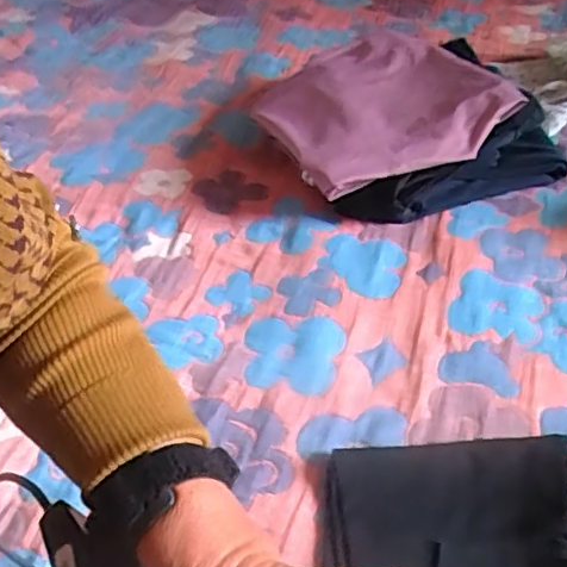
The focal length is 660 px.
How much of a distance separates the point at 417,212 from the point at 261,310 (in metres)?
0.21

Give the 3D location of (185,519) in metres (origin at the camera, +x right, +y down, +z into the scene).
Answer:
(-0.043, 0.105, 0.296)

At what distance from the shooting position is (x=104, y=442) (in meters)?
0.31

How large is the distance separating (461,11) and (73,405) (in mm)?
1005

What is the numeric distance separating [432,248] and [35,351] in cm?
45.5

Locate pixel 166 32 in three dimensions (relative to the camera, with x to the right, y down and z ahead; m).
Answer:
(-0.200, -0.429, 1.158)

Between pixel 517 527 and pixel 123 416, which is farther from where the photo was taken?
pixel 517 527

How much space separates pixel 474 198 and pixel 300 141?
20.4cm

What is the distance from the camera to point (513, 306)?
24.12 inches

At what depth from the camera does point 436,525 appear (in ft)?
1.49

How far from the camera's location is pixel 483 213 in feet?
2.34

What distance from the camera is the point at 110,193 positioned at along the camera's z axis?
82.0cm

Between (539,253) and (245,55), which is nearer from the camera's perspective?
(539,253)

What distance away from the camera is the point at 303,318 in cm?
62.6

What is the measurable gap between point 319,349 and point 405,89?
0.37 m

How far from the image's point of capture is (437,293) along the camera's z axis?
2.084 feet

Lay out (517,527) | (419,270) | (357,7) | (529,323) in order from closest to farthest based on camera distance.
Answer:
(517,527), (529,323), (419,270), (357,7)

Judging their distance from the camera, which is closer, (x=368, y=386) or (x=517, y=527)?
(x=517, y=527)

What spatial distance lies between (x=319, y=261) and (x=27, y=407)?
391 millimetres

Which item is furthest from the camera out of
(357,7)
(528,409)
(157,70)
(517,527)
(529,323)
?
(357,7)

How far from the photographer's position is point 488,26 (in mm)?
1046

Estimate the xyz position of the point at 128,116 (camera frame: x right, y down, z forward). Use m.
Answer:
(-0.215, -0.233, 0.943)

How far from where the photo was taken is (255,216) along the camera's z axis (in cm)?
77.7
